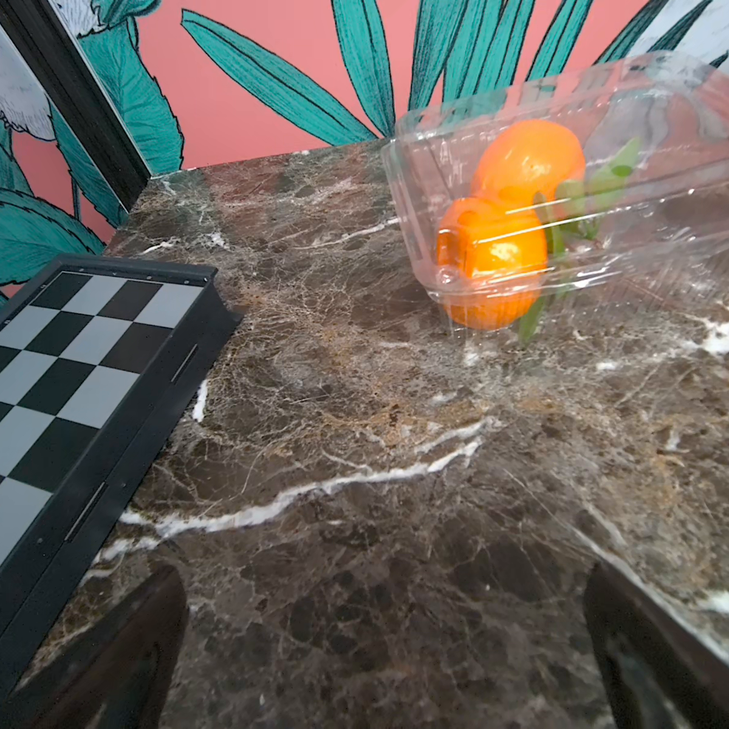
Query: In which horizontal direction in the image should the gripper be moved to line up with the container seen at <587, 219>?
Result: Right
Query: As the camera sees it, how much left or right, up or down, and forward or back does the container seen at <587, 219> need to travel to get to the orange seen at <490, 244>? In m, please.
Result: Left: 0.041 metres, down: 0.010 metres and forward: 0.000 metres
